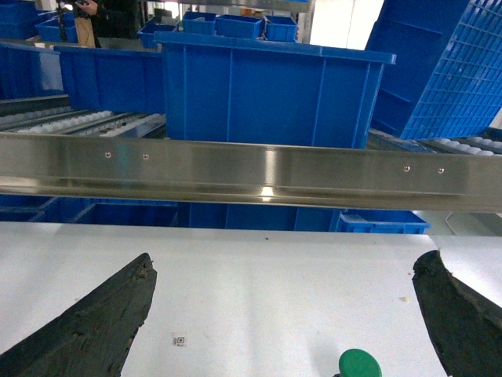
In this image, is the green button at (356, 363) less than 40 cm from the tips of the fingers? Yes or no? Yes
